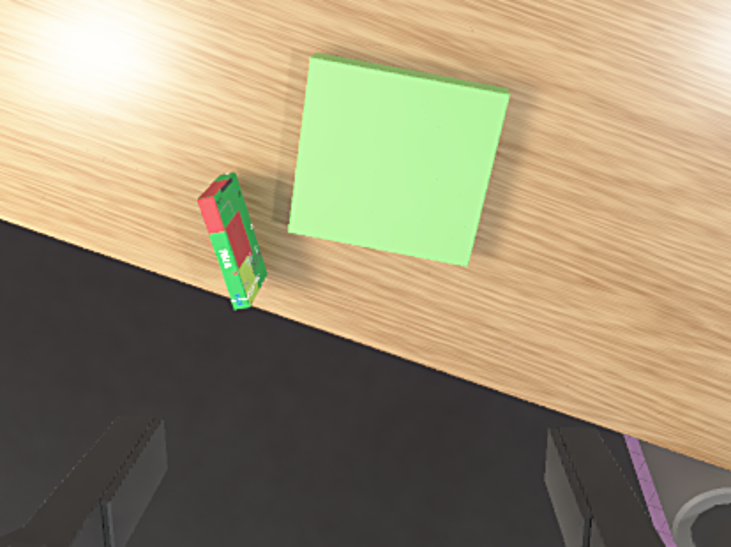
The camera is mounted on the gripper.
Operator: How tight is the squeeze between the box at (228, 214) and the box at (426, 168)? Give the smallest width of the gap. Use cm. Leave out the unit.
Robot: 3
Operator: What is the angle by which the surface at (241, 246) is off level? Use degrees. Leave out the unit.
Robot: 90
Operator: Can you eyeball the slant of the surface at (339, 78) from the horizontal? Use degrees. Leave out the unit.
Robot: 0
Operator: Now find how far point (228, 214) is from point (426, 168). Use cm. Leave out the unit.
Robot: 14
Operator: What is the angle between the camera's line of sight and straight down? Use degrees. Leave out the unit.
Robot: 28
